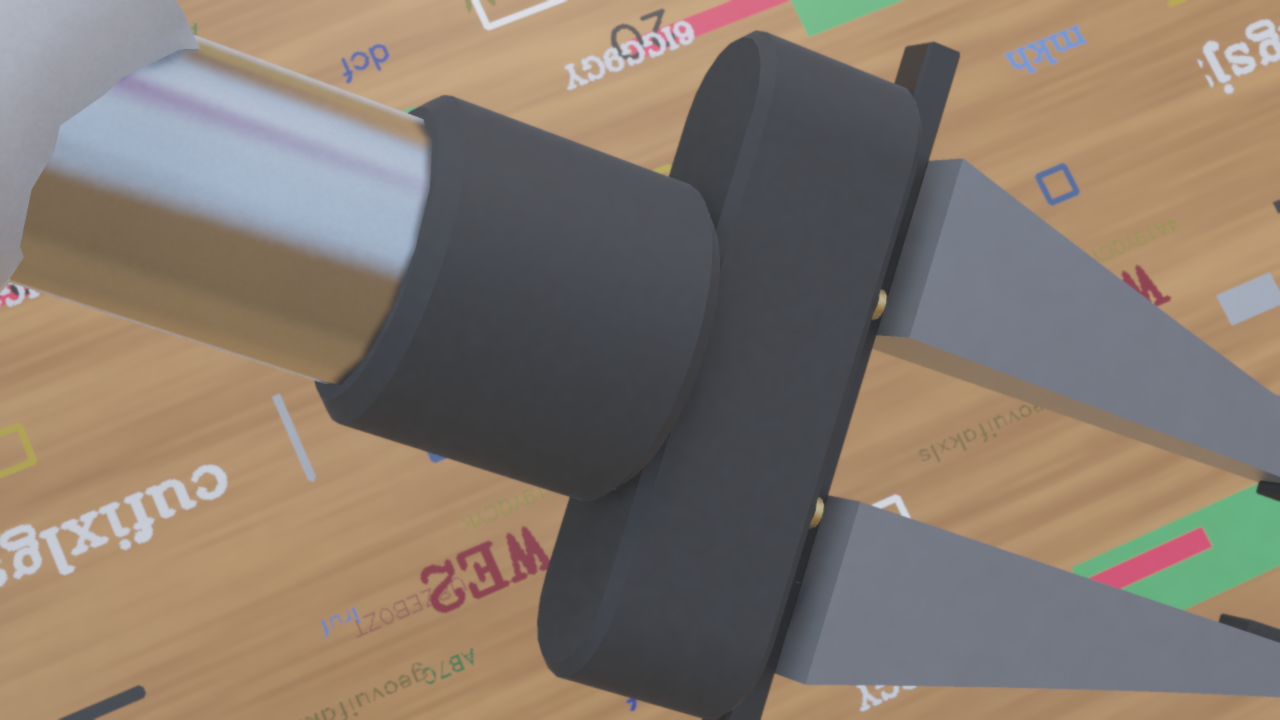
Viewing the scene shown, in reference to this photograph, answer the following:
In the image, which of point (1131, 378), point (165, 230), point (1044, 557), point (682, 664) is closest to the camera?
point (165, 230)

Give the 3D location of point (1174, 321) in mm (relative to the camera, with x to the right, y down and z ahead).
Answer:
(88, -6, 421)

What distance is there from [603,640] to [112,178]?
101 mm

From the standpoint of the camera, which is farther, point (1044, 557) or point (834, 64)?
point (1044, 557)

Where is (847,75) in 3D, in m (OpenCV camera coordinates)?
(0.032, -0.044, 0.400)

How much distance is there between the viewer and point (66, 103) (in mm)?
343

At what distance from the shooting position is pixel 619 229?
373mm

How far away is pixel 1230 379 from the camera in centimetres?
42.7

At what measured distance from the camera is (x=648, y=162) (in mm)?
743

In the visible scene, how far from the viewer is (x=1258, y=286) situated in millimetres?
755

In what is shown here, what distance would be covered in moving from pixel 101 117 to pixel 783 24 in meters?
0.434

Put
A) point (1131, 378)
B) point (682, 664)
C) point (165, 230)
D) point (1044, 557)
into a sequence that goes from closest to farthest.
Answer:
point (165, 230) → point (682, 664) → point (1131, 378) → point (1044, 557)

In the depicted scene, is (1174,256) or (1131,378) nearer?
(1131,378)

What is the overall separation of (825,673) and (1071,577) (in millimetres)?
47

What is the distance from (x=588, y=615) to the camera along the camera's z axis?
1.270 ft

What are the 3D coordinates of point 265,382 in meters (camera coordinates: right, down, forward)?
(-0.104, 0.006, 0.712)

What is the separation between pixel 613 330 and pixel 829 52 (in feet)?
1.323

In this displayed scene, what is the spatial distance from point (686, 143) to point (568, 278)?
0.053 metres

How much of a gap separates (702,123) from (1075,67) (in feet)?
1.255

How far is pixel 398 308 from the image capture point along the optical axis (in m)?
0.362

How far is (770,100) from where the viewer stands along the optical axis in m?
0.390

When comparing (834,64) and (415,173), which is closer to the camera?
(415,173)

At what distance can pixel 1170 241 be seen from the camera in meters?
0.756
